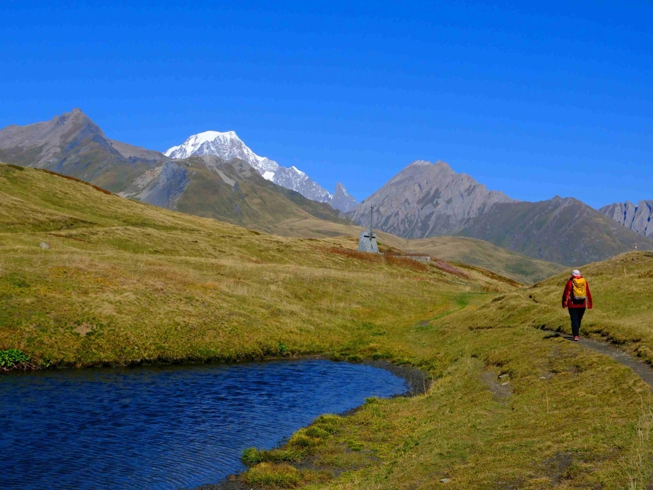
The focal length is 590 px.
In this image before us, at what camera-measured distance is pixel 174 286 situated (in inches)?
2138

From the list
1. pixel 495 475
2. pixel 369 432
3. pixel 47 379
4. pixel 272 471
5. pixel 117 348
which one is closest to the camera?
pixel 495 475

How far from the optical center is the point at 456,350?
4516 centimetres

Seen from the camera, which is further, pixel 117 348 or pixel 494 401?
pixel 117 348

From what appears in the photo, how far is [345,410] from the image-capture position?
3119cm

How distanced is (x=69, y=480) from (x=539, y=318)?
1409 inches

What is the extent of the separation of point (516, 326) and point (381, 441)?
24.5 meters

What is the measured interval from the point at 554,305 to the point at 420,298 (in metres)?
30.4

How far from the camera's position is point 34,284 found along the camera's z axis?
1812 inches

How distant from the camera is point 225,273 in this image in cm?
6686

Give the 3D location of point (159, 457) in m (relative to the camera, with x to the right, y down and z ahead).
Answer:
(-6.56, 8.35, 23.15)

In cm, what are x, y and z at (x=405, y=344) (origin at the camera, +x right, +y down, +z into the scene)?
(703, 880, 5266)

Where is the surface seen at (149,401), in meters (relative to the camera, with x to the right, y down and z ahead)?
(-9.31, 8.20, 30.96)

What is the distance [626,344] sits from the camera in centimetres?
3177

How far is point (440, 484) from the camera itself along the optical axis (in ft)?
55.7

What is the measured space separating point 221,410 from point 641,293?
34803mm

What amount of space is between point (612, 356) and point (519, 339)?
10821 millimetres

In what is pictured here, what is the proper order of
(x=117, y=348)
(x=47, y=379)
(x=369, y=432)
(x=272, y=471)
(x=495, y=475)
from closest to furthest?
(x=495, y=475) < (x=272, y=471) < (x=369, y=432) < (x=47, y=379) < (x=117, y=348)

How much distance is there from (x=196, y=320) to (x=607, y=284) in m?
36.4

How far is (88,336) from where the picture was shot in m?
40.9

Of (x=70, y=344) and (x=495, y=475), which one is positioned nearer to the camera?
(x=495, y=475)

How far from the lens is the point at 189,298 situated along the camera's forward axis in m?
51.8

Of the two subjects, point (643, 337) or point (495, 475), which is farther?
point (643, 337)
